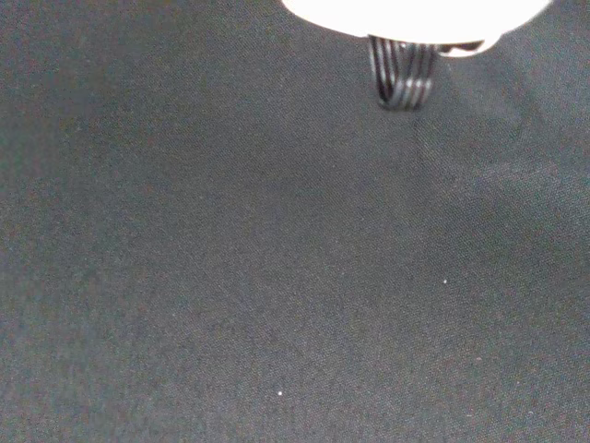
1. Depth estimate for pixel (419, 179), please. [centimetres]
19.8 centimetres
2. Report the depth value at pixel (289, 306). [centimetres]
20.1 centimetres
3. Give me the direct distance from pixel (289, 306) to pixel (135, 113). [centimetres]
9.2 centimetres
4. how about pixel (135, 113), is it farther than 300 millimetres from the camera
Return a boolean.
False
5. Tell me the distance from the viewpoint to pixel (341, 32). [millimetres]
204 millimetres
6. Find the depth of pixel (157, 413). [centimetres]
20.5 centimetres
